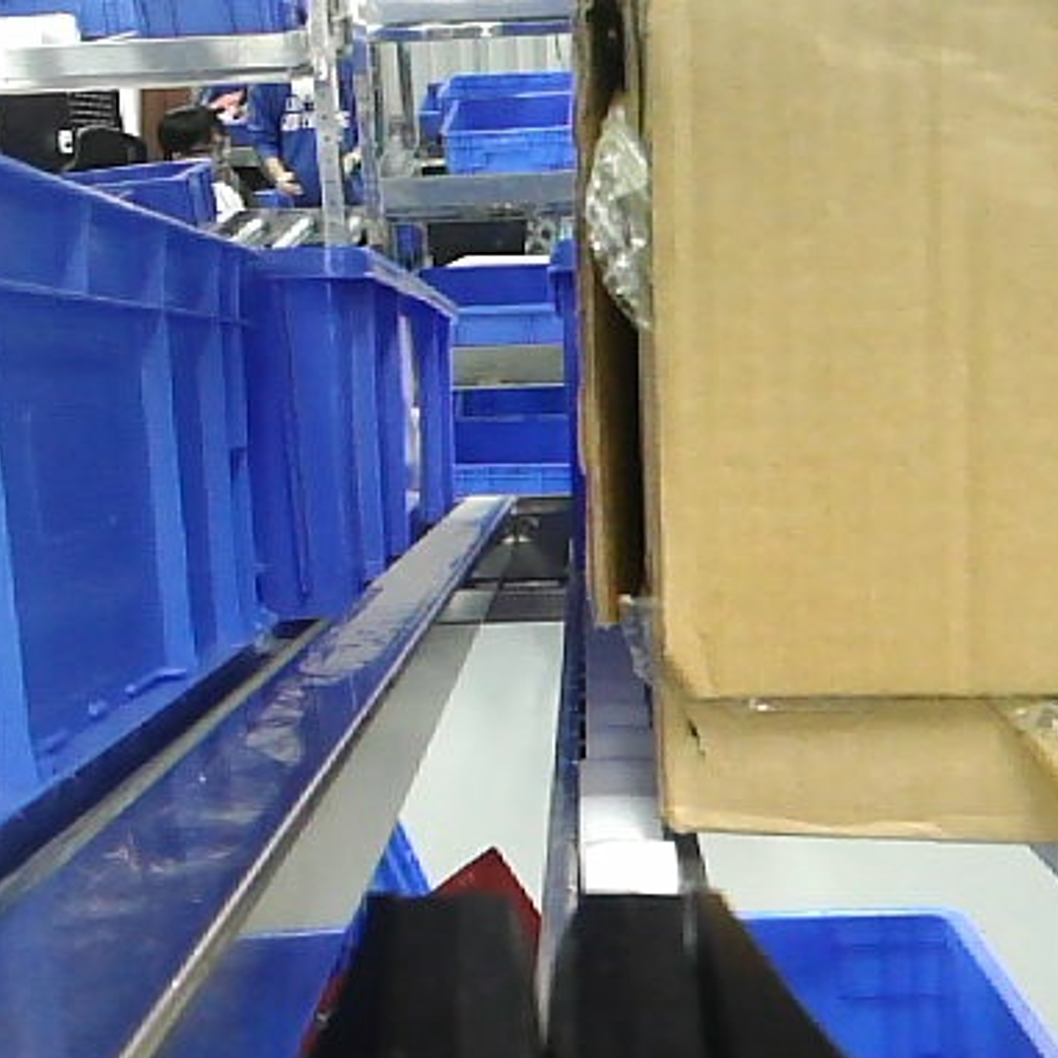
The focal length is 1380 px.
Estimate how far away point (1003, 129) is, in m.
0.265
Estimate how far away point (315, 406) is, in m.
0.606
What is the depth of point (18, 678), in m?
0.336
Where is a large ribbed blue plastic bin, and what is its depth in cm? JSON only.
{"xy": [348, 331], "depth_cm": 62.6}
